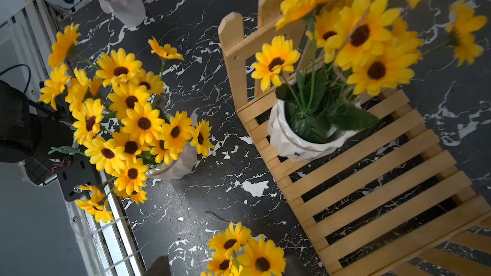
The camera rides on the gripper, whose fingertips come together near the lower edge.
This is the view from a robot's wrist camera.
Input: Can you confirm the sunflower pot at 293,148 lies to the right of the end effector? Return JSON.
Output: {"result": true}
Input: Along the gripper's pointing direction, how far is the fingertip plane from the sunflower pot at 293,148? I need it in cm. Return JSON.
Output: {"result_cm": 12.7}
